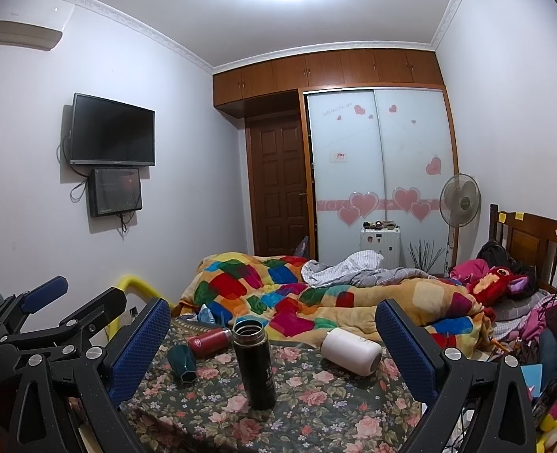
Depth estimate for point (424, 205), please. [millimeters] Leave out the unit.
2049

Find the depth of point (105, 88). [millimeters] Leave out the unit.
1131

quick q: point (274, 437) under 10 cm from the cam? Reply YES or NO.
NO

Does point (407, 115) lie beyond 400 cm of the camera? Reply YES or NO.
NO

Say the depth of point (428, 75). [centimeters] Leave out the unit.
180.1

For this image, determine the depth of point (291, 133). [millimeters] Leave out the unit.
2956

